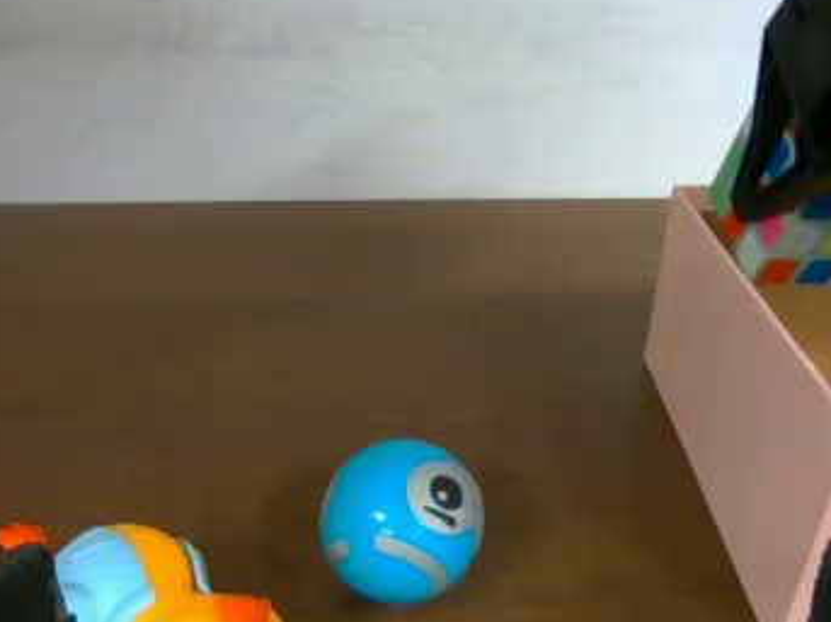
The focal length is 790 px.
Input: If the photo were rotated 90 degrees clockwise, which would be further left: the multicoloured cube at (x=829, y=243) or the blue ball at (x=405, y=499)?
Output: the blue ball
Input: Reading the objects left to right like words in a sentence, does the blue ball at (x=405, y=499) come after or before the multicoloured cube at (x=829, y=243)?
Output: before
Input: Counting everything to the gripper's left as seen by the camera, is the multicoloured cube at (x=829, y=243) one of the things counted?
Output: no
